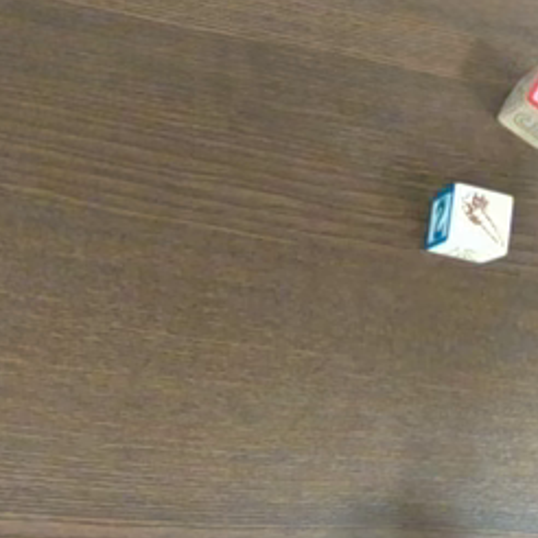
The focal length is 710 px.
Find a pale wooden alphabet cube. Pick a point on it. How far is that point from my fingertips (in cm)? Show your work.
Where the fingertips would meet: at (256, 458), depth ≈ 9.5 cm
Pale wooden alphabet cube: at (469, 219), depth ≈ 34.2 cm
Forward = object depth − fingertip depth = 34.2 − 9.5 = 24.7 cm
Right of the fingertips ≈ 10.0 cm
Down from the fingertips ≈ -2.8 cm
Distance = √(forward² + right² + down²) = √(24.7² + 10.0² + (-2.8)²) = 26.8 cm
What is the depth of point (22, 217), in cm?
33.7
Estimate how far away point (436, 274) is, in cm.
36.6
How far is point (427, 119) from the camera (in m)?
0.386
